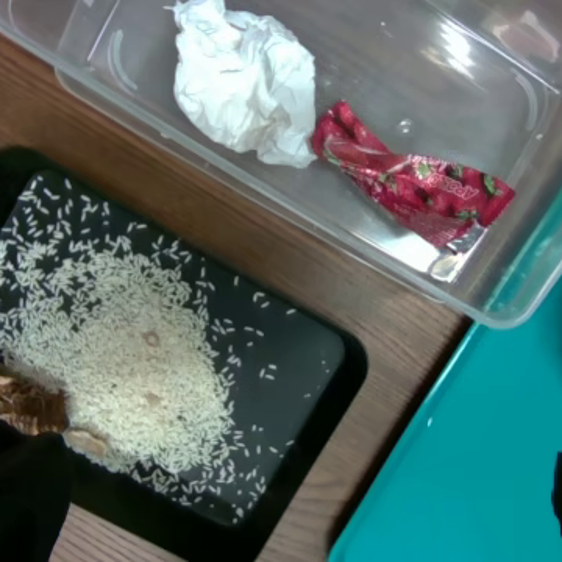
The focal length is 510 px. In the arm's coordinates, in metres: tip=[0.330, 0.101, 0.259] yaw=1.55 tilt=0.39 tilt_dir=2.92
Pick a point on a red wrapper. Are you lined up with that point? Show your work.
Red wrapper: at (441, 195)
Where the gripper would land: (285, 302)
Offset right in the image ≈ 0.094 m
Offset up in the image ≈ 0.071 m
Image right, in the arm's axes = (cos(yaw), sin(yaw)) = (cos(1.55), sin(1.55)) = (0.021, 1.000)
Image up, in the arm's axes = (-sin(yaw), cos(yaw)) = (-1.000, 0.021)
Move = offset right × image right + offset up × image up = 0.094 × (0.021, 1.000) + 0.071 × (-1.000, 0.021) = (-0.069, 0.095) m
Target = tip + move = (0.330, 0.101) + (-0.069, 0.095) = (0.261, 0.196) m
Distance to move = √((-0.069)² + 0.095²) = 0.117 m
Lined up (within 0.02 m)? 0.117 ≥ 0.02, so no
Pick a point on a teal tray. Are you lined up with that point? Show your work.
Teal tray: at (455, 506)
Where the gripper would land: (285, 302)
Offset right in the image ≈ 0.127 m
Offset up in the image ≈ -0.154 m
Image right, in the arm's axes = (cos(yaw), sin(yaw)) = (cos(1.55), sin(1.55)) = (0.021, 1.000)
Image up, in the arm's axes = (-sin(yaw), cos(yaw)) = (-1.000, 0.021)
Move = offset right × image right + offset up × image up = 0.127 × (0.021, 1.000) + (-0.154) × (-1.000, 0.021) = (0.157, 0.124) m
Target = tip + move = (0.330, 0.101) + (0.157, 0.124) = (0.487, 0.225) m
Distance to move = √(0.157² + 0.124²) = 0.200 m
Lined up (within 0.02 m)? 0.200 ≥ 0.02, so no
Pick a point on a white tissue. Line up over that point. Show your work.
White tissue: at (245, 63)
Where the gripper would land: (285, 302)
Offset right in the image ≈ -0.025 m
Offset up in the image ≈ 0.150 m
Image right, in the arm's axes = (cos(yaw), sin(yaw)) = (cos(1.55), sin(1.55)) = (0.021, 1.000)
Image up, in the arm's axes = (-sin(yaw), cos(yaw)) = (-1.000, 0.021)
Move = offset right × image right + offset up × image up = -0.025 × (0.021, 1.000) + 0.150 × (-1.000, 0.021) = (-0.151, -0.022) m
Target = tip + move = (0.330, 0.101) + (-0.151, -0.022) = (0.179, 0.079) m
Distance to move = √((-0.151)² + (-0.022)²) = 0.153 m
Lined up to begin with (within 0.02 m)? 0.153 ≥ 0.02, so no
